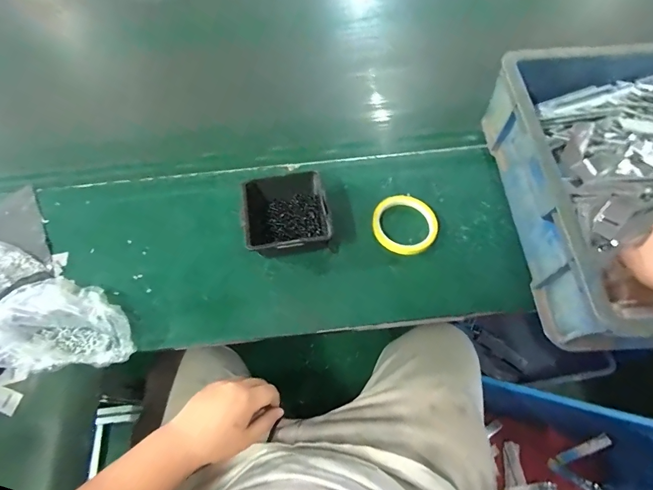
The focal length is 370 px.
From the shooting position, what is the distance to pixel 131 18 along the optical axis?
133.6 centimetres

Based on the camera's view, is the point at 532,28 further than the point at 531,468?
Yes

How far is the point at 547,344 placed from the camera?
1097 millimetres

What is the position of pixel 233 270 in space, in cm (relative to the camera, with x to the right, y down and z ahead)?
(-13.5, 3.7, 53.8)

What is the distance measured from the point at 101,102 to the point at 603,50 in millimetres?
1660

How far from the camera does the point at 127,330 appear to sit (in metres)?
0.486

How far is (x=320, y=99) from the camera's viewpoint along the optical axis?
71.2 centimetres

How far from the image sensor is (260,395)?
0.454 m

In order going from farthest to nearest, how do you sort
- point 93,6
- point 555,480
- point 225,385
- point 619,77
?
point 93,6, point 555,480, point 619,77, point 225,385

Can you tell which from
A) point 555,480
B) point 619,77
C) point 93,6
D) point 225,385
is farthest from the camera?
point 93,6

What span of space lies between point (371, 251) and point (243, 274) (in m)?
0.191

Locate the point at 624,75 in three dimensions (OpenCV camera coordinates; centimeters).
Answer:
(44.5, -25.4, 55.7)

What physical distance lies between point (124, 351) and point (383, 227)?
39.6 centimetres

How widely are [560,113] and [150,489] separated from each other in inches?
29.03

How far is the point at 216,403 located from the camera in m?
0.445

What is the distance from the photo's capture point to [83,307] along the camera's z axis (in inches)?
19.08

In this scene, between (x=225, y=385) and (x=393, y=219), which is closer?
(x=225, y=385)

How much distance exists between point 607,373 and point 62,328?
1291 millimetres

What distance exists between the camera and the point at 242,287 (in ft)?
1.752

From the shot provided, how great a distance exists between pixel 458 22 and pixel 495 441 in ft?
4.396

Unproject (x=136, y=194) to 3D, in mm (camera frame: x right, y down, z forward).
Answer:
(-316, -85, 617)

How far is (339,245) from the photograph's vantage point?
1.803 feet

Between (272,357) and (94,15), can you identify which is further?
(94,15)
